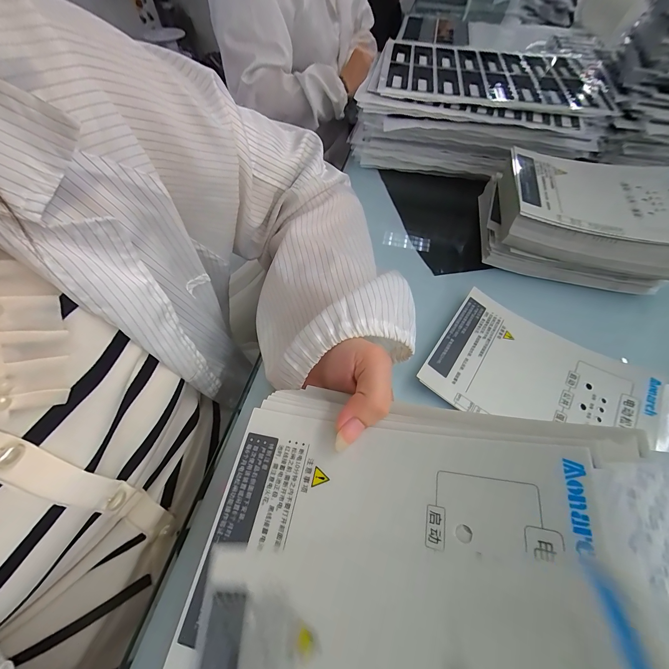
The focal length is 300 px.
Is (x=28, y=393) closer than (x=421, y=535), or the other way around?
(x=421, y=535)

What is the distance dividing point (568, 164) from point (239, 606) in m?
0.504

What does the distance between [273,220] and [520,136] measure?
0.329m

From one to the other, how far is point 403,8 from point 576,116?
4.911 ft

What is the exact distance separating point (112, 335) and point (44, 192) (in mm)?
88

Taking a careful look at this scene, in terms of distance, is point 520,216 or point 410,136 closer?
point 520,216

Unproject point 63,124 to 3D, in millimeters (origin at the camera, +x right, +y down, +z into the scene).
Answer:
(-134, -104, 147)

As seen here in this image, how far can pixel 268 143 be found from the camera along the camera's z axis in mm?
270

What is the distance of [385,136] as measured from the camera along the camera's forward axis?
16.21 inches

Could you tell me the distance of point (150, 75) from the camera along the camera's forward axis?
0.192 m

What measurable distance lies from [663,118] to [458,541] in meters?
0.526

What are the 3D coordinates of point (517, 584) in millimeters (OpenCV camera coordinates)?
(72, 98, 116)

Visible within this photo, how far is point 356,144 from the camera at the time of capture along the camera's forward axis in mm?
443

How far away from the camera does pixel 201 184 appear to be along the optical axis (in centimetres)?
23.2

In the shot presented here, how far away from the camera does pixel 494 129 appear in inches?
14.51

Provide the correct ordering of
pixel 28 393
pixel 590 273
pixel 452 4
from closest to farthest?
pixel 28 393, pixel 590 273, pixel 452 4

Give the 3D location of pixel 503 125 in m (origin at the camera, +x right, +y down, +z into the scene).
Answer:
(0.207, -0.257, 0.365)

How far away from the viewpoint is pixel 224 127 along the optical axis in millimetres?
224

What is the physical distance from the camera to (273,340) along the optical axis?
0.270 meters

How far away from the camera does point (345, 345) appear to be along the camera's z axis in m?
0.198

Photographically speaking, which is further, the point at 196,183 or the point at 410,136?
the point at 410,136

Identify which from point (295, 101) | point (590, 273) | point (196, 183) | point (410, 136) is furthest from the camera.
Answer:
point (295, 101)

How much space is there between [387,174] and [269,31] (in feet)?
1.199
